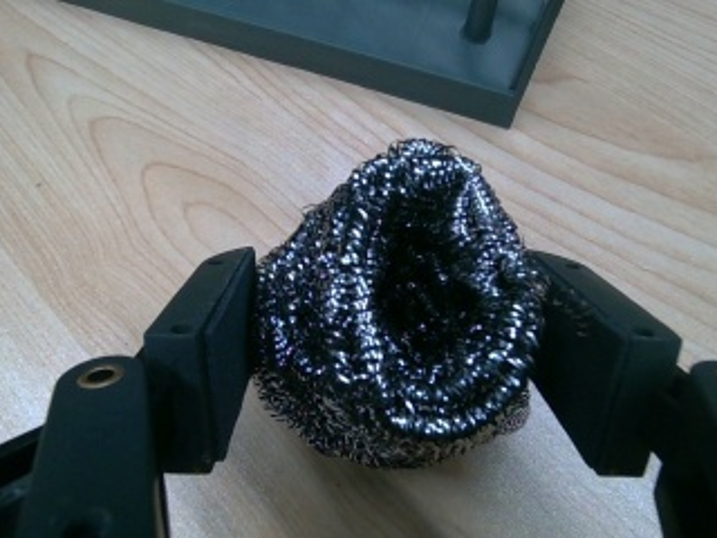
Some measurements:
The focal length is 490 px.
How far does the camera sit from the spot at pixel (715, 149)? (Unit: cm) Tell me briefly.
About 15.7 centimeters from the camera.
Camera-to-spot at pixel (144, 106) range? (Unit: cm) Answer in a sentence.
The depth is 16.4 centimeters.
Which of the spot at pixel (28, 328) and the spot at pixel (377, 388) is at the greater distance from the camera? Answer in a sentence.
The more distant is the spot at pixel (28, 328).
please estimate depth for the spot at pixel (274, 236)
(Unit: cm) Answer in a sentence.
The camera is 14.0 centimeters from the spot at pixel (274, 236).
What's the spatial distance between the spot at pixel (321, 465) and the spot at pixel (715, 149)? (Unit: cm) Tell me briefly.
About 15.5 centimeters apart.
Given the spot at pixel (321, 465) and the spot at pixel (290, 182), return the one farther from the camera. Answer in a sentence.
The spot at pixel (290, 182) lies farther out.
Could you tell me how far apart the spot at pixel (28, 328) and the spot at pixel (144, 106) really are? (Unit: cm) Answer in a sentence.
My estimate is 8.2 centimeters.
